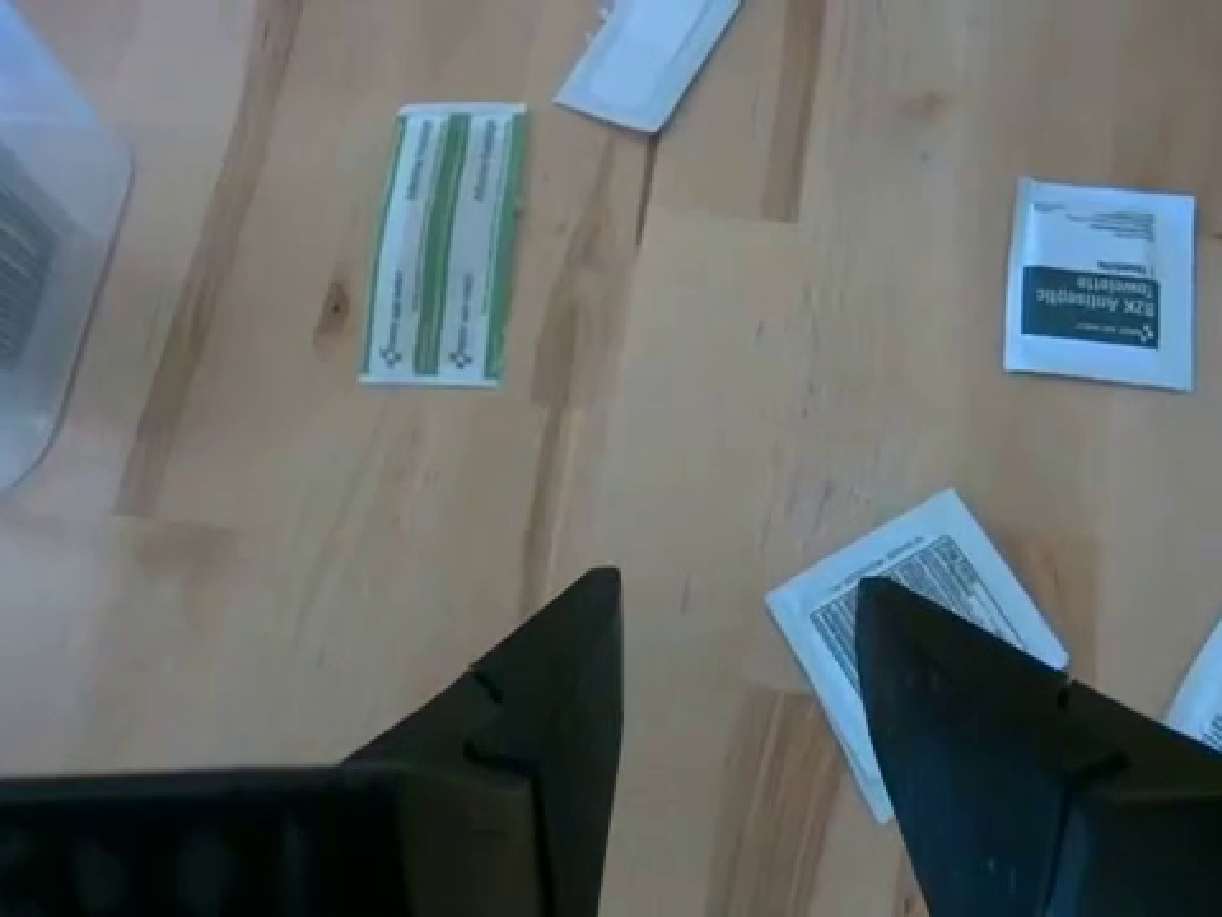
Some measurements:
**Question:** What should the robot do to move the green strip at pixel (518, 131) to where the small white packet at pixel (1101, 268) is? Give the distances along the camera's left/right, up/down and forward/back. In mm, please. A rough figure will do.
**Answer:** 164 mm to the right, then 46 mm down, then 21 mm back.

**Question:** Based on the image, is the small white packet more than 30 mm across? Answer yes or no.
**Answer:** Yes.

